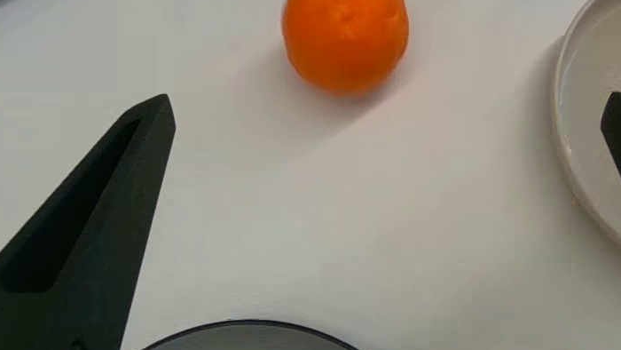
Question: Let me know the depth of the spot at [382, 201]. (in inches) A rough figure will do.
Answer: 14in

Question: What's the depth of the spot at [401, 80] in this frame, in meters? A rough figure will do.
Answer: 0.36m

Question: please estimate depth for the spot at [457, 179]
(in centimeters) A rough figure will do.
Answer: 35cm

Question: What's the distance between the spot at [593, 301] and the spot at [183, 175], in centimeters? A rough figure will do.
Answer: 25cm

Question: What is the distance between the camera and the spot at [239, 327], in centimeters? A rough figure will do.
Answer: 31cm

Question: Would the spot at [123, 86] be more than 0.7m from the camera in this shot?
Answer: No

